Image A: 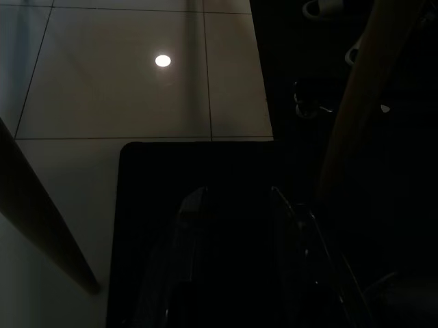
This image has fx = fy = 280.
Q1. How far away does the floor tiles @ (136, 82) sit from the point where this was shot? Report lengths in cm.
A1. Approximately 89.0 cm

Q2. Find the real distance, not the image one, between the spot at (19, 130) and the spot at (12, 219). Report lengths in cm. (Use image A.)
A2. Approximately 59.6 cm

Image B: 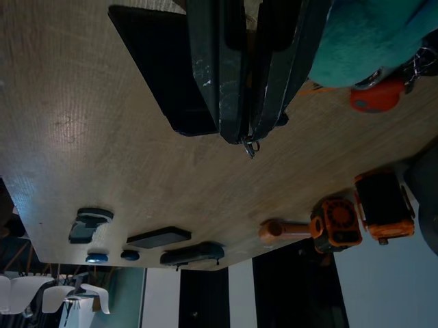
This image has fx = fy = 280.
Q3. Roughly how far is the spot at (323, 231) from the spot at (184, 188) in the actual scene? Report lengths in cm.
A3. Approximately 25.1 cm

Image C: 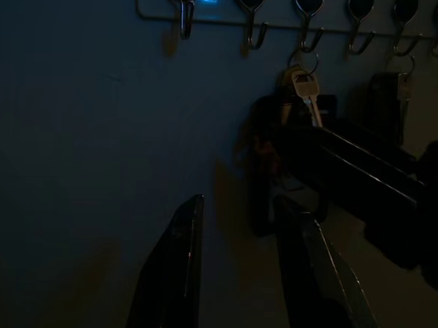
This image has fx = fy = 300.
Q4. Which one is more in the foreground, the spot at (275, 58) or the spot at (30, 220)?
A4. The spot at (30, 220)

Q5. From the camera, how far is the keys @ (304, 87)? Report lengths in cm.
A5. Approximately 19.4 cm

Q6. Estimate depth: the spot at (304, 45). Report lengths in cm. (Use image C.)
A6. Approximately 19.8 cm

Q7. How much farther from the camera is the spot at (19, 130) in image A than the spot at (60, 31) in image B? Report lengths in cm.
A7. 57.1 cm

